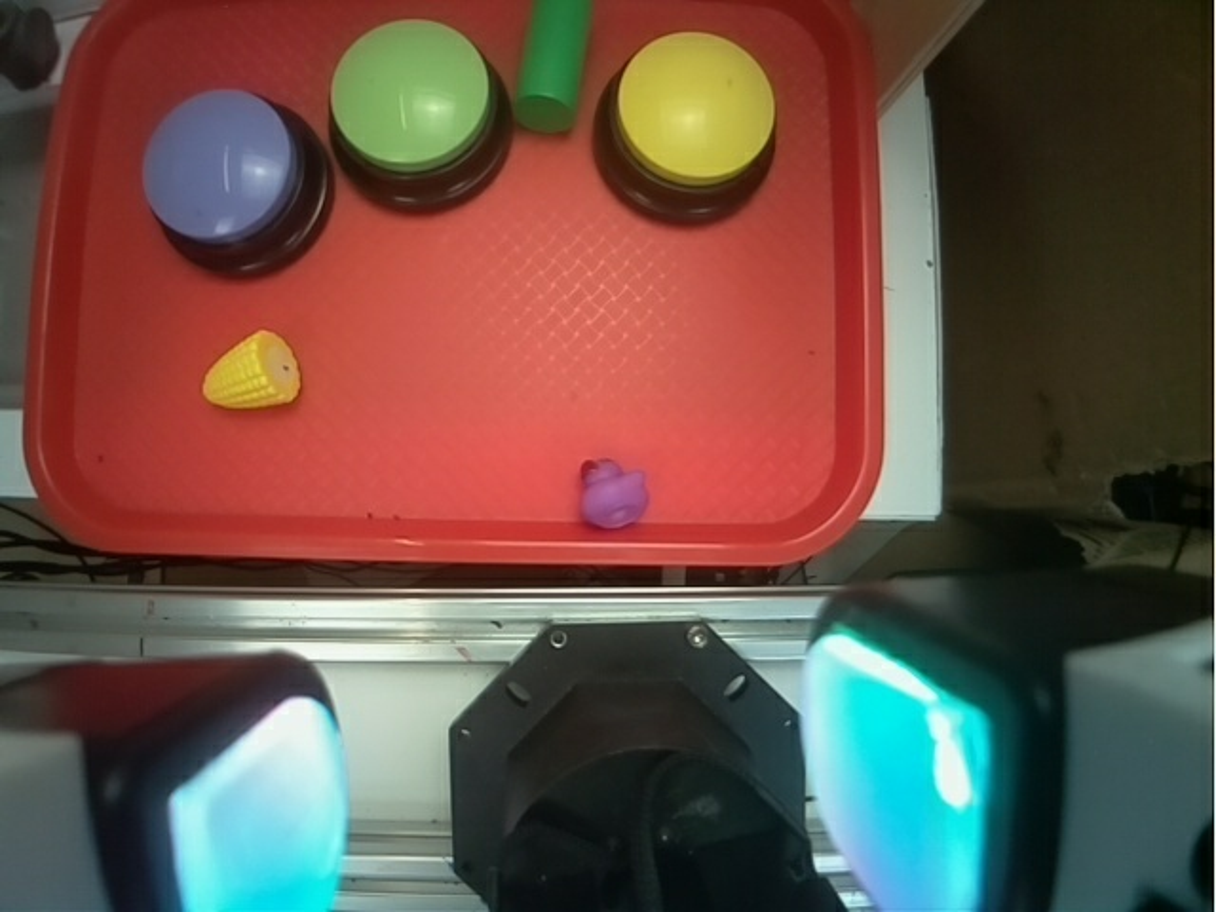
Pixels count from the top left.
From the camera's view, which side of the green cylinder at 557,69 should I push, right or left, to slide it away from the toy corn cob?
left

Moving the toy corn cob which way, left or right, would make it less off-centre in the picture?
right

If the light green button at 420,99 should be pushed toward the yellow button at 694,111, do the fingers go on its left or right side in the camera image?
left

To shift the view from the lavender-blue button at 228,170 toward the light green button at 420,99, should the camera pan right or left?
right

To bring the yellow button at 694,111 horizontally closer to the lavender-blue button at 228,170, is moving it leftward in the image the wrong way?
no

